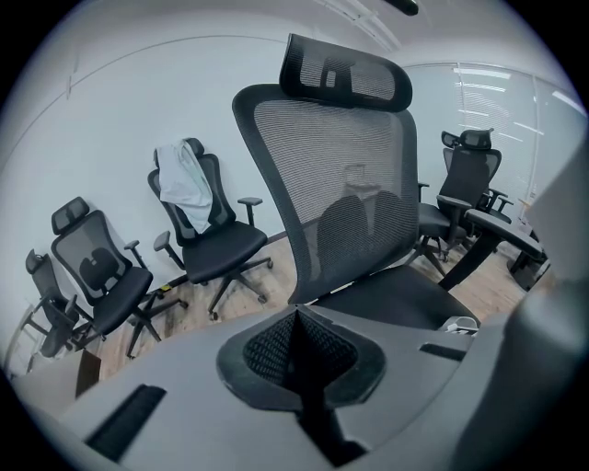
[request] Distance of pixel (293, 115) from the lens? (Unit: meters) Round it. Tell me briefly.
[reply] The distance between the lens and pixel (293, 115) is 0.22 meters.
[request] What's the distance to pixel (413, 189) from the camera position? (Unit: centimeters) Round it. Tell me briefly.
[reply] From where the picture was taken, pixel (413, 189) is about 34 centimeters away.
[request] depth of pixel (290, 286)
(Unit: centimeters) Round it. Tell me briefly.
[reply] Seen from the camera, pixel (290, 286) lies at a depth of 99 centimeters.
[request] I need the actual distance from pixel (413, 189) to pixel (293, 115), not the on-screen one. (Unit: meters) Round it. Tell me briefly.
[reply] Going straight from pixel (413, 189) to pixel (293, 115) covers 0.40 meters.
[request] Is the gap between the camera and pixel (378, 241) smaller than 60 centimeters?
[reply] Yes.
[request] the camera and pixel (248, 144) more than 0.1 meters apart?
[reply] Yes.
